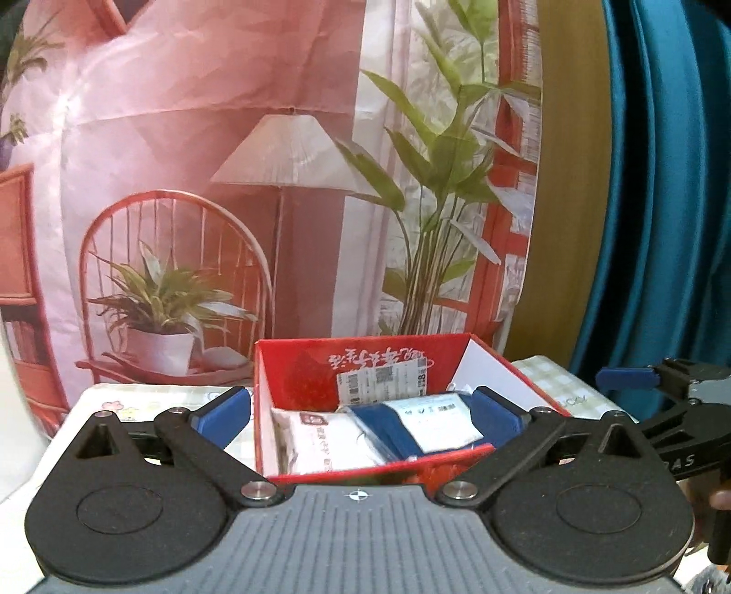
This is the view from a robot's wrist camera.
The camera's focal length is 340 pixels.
Question: closer one? the spot at pixel (x=464, y=129) / the spot at pixel (x=453, y=577)
Format: JSON
Answer: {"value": "spot at pixel (x=453, y=577)"}

Question: What's the camera depth reading for the printed backdrop at (x=229, y=183)? In millimeters, please. Format: JSON
Answer: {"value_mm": 490}

Question: Report the depth value at the box at (x=320, y=375). In millimeters, please. Format: JSON
Answer: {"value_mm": 434}

Question: Checking: how far is the printed backdrop at (x=229, y=183) from the box at (x=320, y=375)? In millimeters, please. Format: JSON
Answer: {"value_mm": 330}

